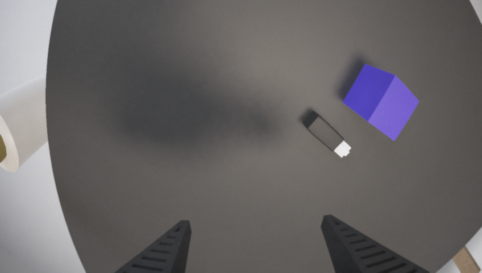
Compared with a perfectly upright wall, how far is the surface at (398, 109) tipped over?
Approximately 90°

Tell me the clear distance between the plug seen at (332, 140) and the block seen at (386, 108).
Approximately 0.020 meters

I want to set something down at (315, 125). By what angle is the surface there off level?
Approximately 6°

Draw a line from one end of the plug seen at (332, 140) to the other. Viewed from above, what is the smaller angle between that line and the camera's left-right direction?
Approximately 38°

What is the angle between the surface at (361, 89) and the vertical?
Approximately 0°

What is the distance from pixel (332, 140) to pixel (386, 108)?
Approximately 0.050 meters

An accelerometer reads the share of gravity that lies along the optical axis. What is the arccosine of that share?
Approximately 28°

